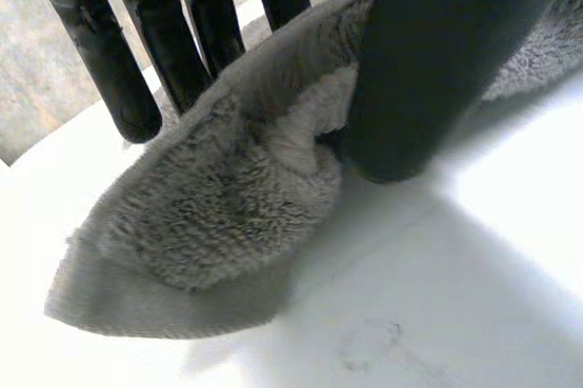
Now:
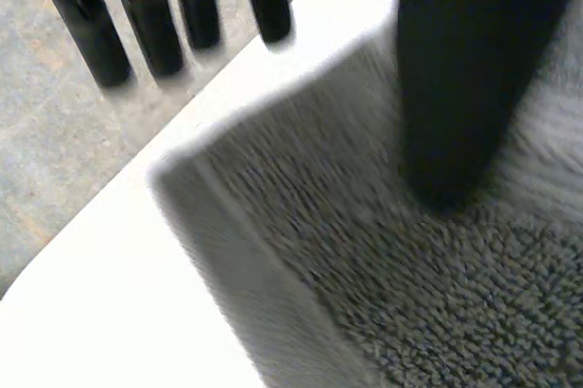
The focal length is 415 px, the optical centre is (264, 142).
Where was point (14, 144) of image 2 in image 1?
[40, 44]
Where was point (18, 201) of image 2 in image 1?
[36, 91]
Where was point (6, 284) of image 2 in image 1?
[16, 156]
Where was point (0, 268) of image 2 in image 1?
[14, 143]
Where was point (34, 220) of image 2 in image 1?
[46, 110]
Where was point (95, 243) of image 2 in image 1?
[90, 134]
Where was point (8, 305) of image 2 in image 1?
[16, 170]
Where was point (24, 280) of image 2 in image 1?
[31, 154]
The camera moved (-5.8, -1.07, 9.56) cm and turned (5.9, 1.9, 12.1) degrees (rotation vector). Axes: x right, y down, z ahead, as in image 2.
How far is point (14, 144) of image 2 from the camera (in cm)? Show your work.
Match in image 1: (40, 44)
Lens distortion: small
Without the rotation = (40, 44) rotated by (-5.9, -1.9, -12.1) degrees = (14, 137)
Parallax in y = 137 − 144 = -7 px, too small to triangulate
Depth ≈ 47.0 cm
